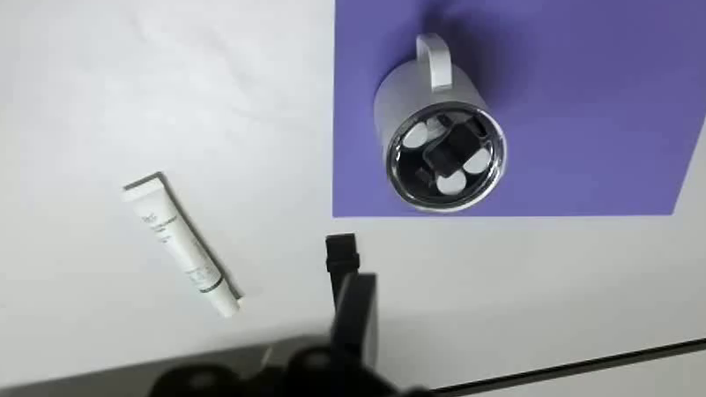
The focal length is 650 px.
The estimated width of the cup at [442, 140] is 3.1 in.
